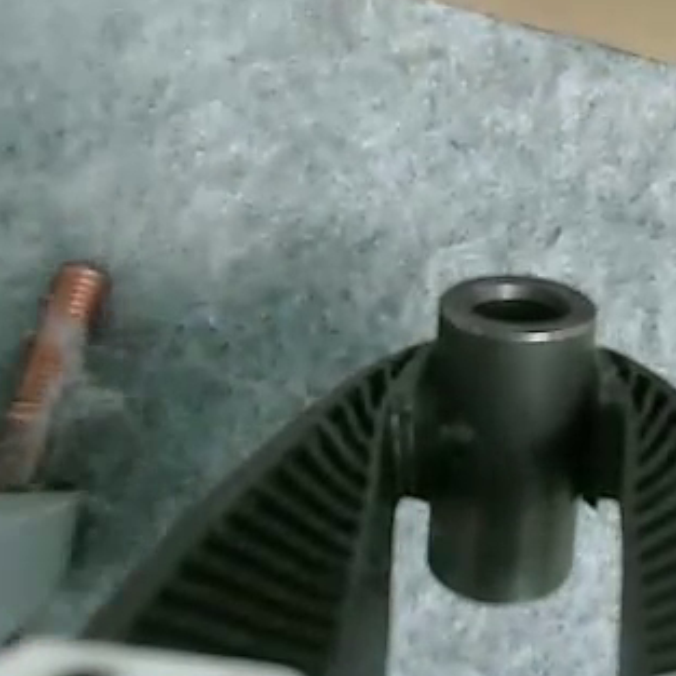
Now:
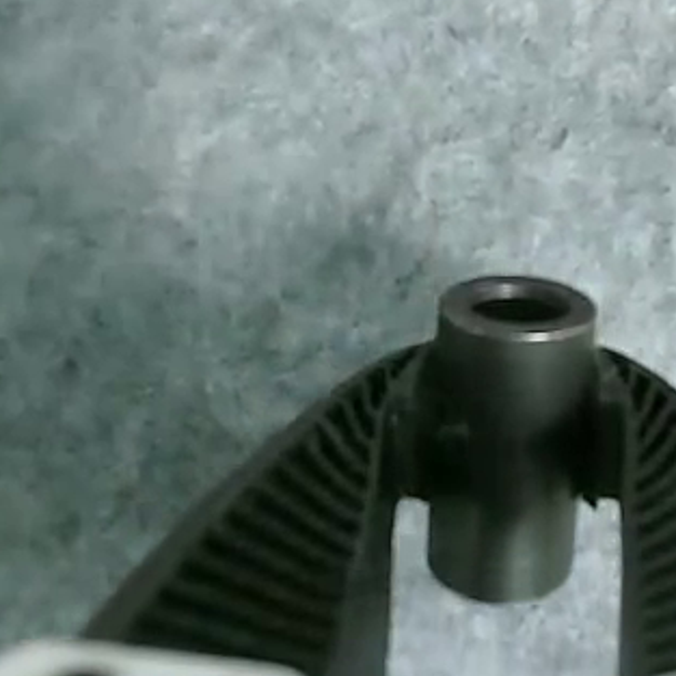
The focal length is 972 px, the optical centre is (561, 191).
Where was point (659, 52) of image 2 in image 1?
[641, 153]
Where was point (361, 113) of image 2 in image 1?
[374, 220]
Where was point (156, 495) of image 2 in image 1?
hidden
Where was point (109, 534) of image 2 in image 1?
hidden
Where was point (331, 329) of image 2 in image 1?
hidden
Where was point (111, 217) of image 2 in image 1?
[150, 324]
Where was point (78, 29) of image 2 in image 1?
[119, 155]
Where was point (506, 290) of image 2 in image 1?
on the gripper
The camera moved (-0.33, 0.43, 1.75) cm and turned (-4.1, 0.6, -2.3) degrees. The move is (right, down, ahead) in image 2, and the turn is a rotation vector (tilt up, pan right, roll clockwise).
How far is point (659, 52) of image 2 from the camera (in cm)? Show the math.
In image 1: (641, 153)
Lens distortion: small
Corrected for the turn = (641, 153) rotated by (4.1, -0.6, 2.3) degrees = (634, 86)
Shift in y = 86 − 52 = 34 px
Pixels from centre = 86 − 191 = -105 px
Depth = (focal length × move down − pixels from centre × move ahead) ÷ shift = (972 × 0.43 − (-105) × 1.75) ÷ 34 = (417.96 − (-183.75)) ÷ 34 = 601.71 ÷ 34 = 17.7 cm
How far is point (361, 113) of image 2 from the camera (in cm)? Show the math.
In image 1: (374, 220)
Lens distortion: small
Corrected for the turn = (374, 220) rotated by (4.1, -0.6, 2.3) degrees = (364, 143)
Shift in y = 143 − 113 = 30 px
Pixels from centre = 143 − 191 = -48 px
Depth = (focal length × move down − pixels from centre × move ahead) ÷ shift = (972 × 0.43 − (-48) × 1.75) ÷ 30 = (417.96 − (-84)) ÷ 30 = 501.96 ÷ 30 = 16.7 cm
